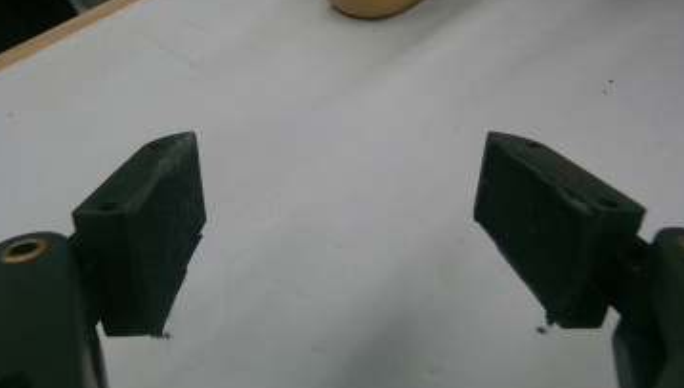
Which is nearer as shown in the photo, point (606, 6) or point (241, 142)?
point (241, 142)

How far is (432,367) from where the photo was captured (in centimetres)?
12.7

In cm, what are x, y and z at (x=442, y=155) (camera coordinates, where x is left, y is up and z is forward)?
(-4.3, 1.7, 18.2)

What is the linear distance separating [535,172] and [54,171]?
0.771 ft

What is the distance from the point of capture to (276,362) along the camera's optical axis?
0.438 ft

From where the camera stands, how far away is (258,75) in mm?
246

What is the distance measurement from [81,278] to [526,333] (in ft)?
0.398

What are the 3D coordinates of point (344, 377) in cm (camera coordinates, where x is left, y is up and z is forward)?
(-0.1, -5.6, 12.8)

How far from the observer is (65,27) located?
39.8 cm

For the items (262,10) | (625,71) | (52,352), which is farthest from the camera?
(262,10)

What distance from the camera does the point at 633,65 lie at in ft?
0.659

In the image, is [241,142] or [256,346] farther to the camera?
[241,142]

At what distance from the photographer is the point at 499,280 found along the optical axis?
14.2 centimetres

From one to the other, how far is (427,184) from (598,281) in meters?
0.096

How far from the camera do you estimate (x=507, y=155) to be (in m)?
0.097

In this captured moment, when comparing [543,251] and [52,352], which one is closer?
[52,352]

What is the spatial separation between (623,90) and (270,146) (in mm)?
164

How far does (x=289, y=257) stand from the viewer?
0.159 meters

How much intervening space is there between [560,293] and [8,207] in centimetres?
24.5

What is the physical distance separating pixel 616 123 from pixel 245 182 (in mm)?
162

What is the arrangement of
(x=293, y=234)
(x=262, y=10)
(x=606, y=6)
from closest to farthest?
(x=293, y=234) → (x=606, y=6) → (x=262, y=10)

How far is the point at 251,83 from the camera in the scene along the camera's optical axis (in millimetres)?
242

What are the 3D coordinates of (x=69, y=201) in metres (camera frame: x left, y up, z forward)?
(0.136, -0.004, 0.198)
